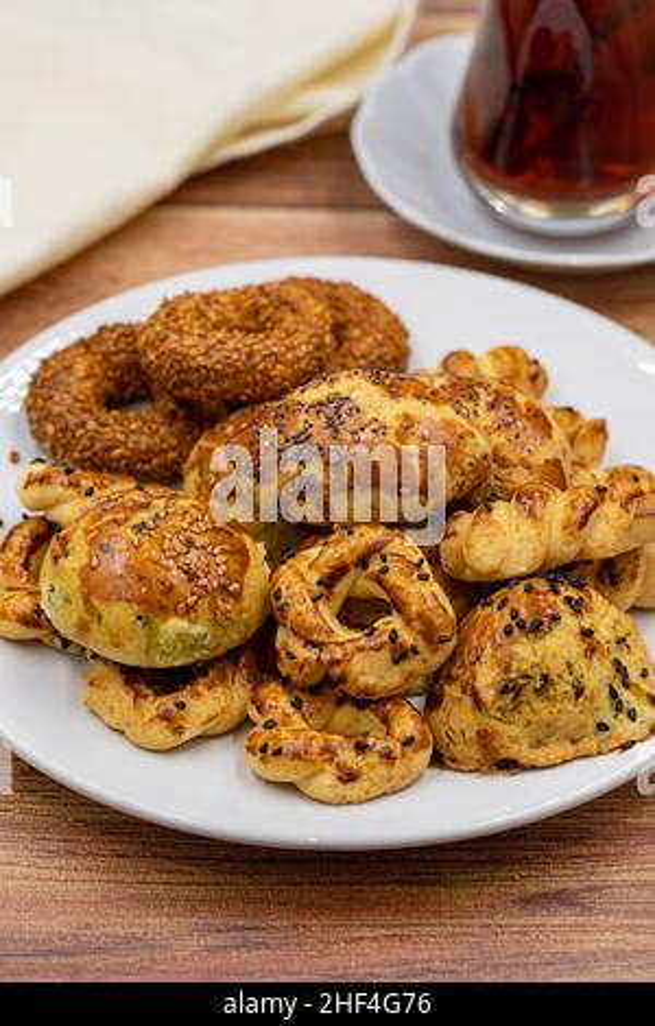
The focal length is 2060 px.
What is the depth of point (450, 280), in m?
0.75
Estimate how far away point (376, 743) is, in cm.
55.0
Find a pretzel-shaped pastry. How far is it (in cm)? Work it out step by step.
Location: (335, 743)
Endpoints: (252, 732), (429, 758)
Size in pixels = √((429 − 252)² + (758 − 732)²) = 179 px
Real size ≈ 4.8 cm
Depth = focal length × real size / size in pixels = 2060 × 4.8 / 179 = 55.2 cm
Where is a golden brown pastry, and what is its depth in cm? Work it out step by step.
Location: (367, 428)
Endpoints: (217, 428), (487, 442)
Size in pixels = √((487 − 217)² + (442 − 428)²) = 270 px
Real size ≈ 7.9 cm
Depth = focal length × real size / size in pixels = 2060 × 7.9 / 270 = 60.3 cm
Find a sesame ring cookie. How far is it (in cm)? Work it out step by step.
Location: (236, 343)
Endpoints: (140, 356), (330, 330)
Size in pixels = √((330 − 140)² + (356 − 330)²) = 192 px
Real size ≈ 6.3 cm
Depth = focal length × real size / size in pixels = 2060 × 6.3 / 192 = 67.6 cm
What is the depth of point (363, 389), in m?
0.61
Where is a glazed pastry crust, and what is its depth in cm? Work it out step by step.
Location: (153, 581)
Endpoints: (42, 566), (267, 594)
Size in pixels = √((267 − 42)² + (594 − 566)²) = 227 px
Real size ≈ 6.3 cm
Depth = focal length × real size / size in pixels = 2060 × 6.3 / 227 = 57.2 cm
